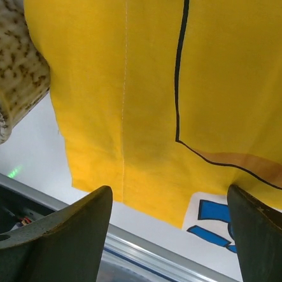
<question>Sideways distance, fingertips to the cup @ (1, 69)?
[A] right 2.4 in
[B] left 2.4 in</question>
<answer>B</answer>
